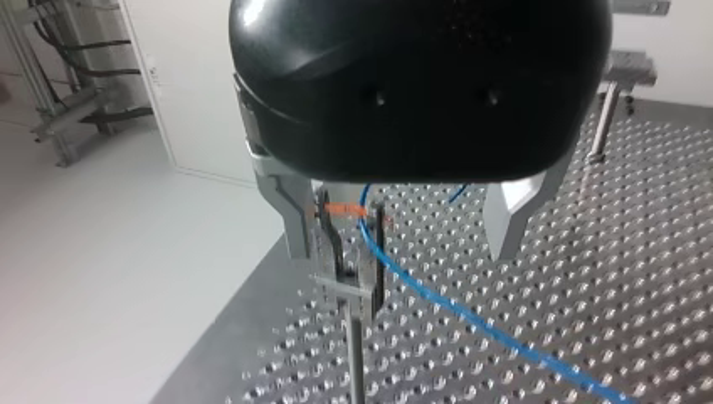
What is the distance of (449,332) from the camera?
1.223 ft

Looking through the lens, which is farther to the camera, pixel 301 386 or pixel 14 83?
pixel 14 83

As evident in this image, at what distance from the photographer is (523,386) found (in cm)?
33.6

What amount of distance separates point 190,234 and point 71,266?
1.103 ft

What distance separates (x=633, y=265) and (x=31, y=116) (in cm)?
249.3

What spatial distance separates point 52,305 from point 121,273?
0.183 metres

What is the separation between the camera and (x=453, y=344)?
365mm

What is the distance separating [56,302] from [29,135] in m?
1.076

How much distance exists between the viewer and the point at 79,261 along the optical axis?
149.1cm

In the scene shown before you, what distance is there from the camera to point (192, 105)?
1.614m

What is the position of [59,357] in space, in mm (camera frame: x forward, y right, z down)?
(1229, -721, 345)

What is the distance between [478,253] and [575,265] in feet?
0.256

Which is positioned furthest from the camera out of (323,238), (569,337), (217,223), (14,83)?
(14,83)

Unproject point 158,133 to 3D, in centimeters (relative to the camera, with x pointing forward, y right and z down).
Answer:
(206.1, -81.1, -32.0)

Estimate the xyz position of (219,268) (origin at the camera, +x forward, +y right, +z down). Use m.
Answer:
(1.443, -0.399, 0.155)

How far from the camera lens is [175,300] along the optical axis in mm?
1356

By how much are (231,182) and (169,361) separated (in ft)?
2.375

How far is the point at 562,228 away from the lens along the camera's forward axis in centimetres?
45.7

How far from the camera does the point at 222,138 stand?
5.438 feet

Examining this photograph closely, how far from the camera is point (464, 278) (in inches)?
16.29

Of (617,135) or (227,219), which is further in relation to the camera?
(227,219)

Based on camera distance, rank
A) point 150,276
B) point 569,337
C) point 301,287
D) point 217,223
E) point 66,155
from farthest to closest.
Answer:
point 66,155 > point 217,223 > point 150,276 > point 301,287 > point 569,337

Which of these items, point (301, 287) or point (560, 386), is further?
point (301, 287)
